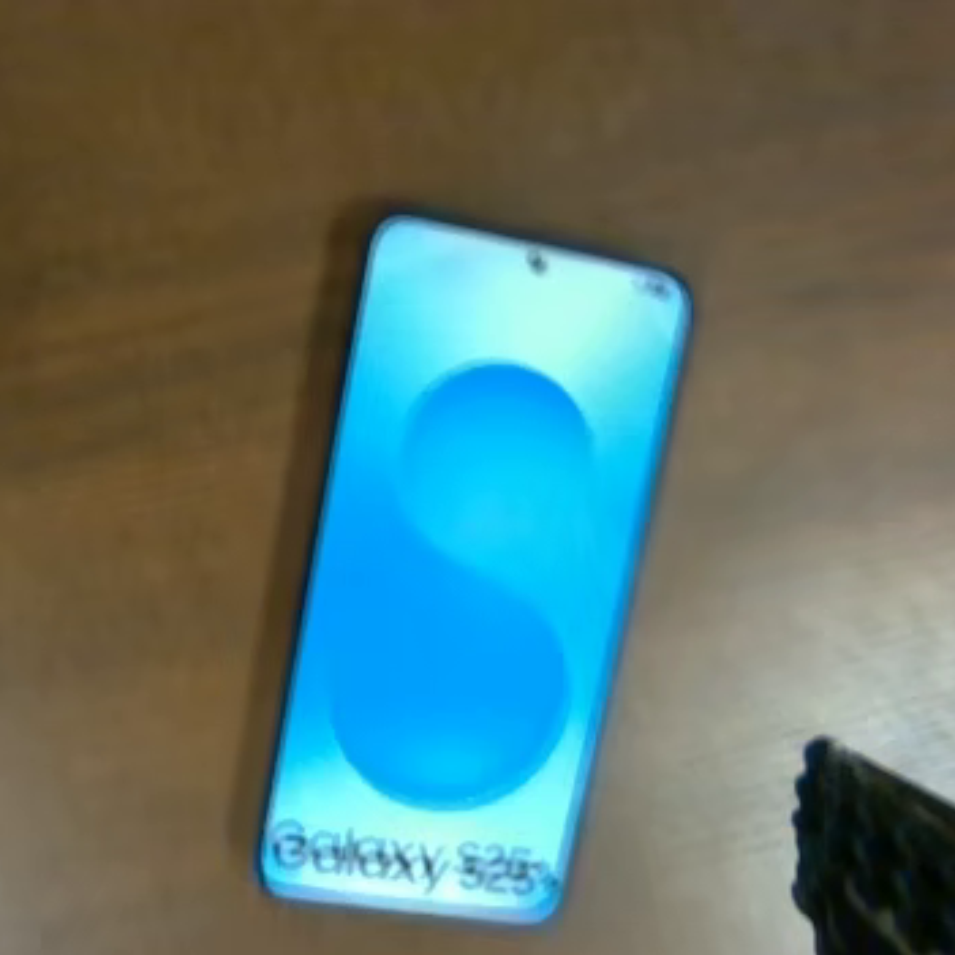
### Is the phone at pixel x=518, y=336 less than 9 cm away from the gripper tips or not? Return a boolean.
false

